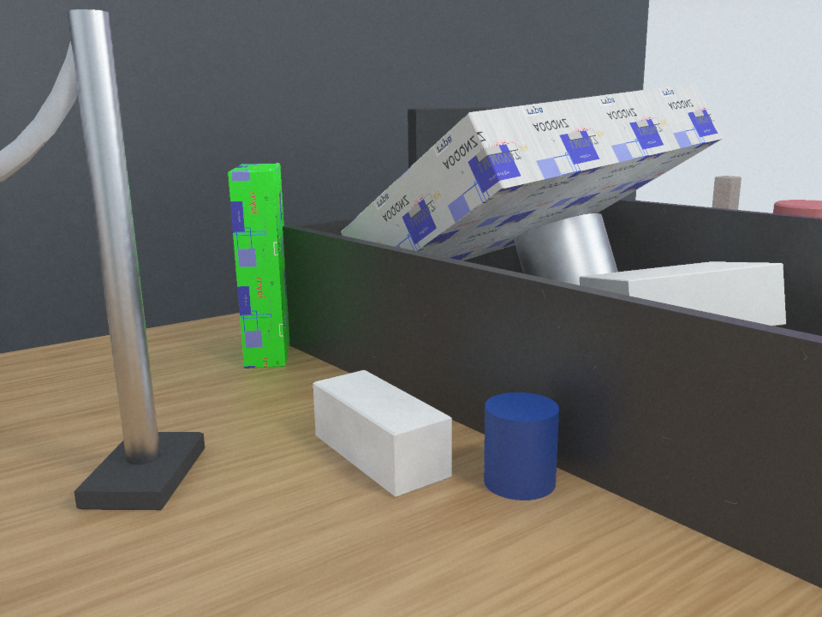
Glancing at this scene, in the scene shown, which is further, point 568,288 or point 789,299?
point 789,299

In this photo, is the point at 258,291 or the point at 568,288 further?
the point at 258,291

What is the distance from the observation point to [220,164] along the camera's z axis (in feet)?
11.294

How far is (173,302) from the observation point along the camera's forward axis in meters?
3.425

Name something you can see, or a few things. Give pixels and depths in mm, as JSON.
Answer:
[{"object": "box", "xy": [260, 263], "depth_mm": 629}]

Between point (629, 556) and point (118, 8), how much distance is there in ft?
10.772

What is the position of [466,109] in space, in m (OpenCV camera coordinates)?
(0.173, -0.623, 2.239)

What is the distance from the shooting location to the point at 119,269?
0.412m

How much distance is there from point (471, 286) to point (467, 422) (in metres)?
0.102

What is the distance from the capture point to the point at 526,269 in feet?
2.364

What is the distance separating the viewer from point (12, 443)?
0.510 meters

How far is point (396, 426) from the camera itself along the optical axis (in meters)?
0.428

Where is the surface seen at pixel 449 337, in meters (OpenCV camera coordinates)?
(0.028, 0.021, 0.523)

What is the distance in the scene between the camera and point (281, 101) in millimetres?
3581

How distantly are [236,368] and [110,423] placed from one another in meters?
0.137

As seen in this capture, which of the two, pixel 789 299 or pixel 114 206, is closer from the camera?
pixel 114 206

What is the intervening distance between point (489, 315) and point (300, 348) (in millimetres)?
270

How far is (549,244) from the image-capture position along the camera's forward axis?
69.3cm
